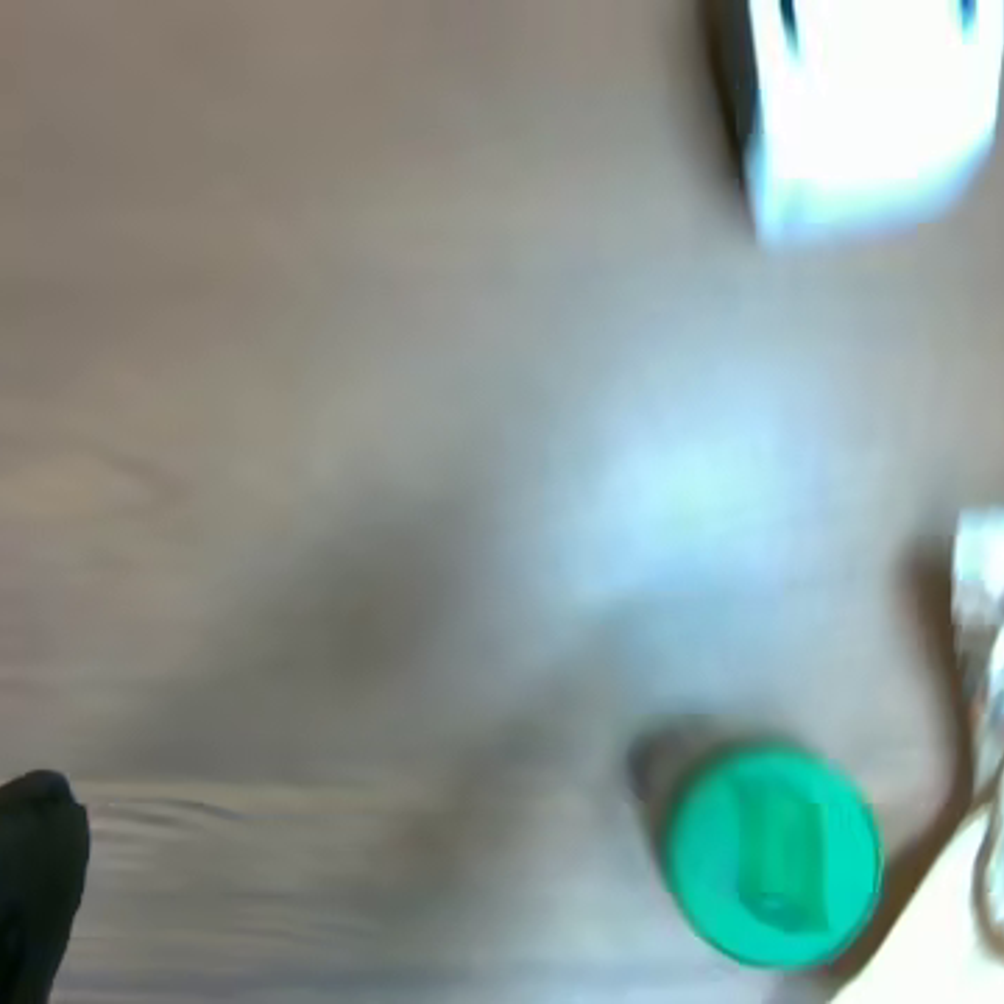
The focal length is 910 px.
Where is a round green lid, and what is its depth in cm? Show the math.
Pixel: (773, 840)
Edge pixels: (665, 856), (879, 856)
Apparent span = 879 - 665 = 214 px
True span ≈ 6.8 cm
Depth = focal length * true span / apparent span = 910 * 6.8 / 214 = 28.9 cm
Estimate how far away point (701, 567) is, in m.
0.379
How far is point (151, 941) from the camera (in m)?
0.353
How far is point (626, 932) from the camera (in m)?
0.361
